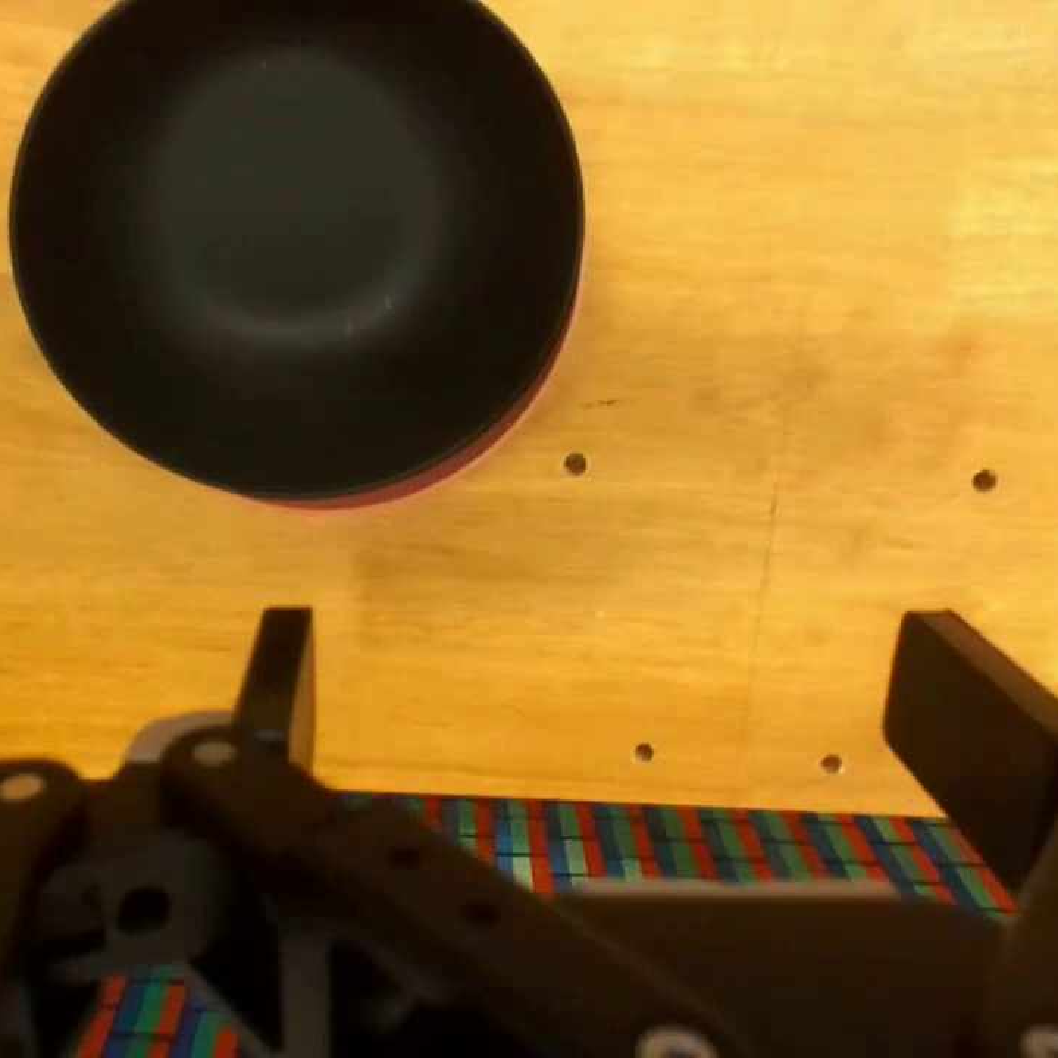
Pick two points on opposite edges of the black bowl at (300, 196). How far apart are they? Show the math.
True span ≈ 18.3 cm
Opposite edges: (12, 251), (581, 251)
Apparent span = 581 − 12 = 569 px
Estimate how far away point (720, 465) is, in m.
0.427
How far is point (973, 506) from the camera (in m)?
0.429
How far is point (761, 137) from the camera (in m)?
0.387
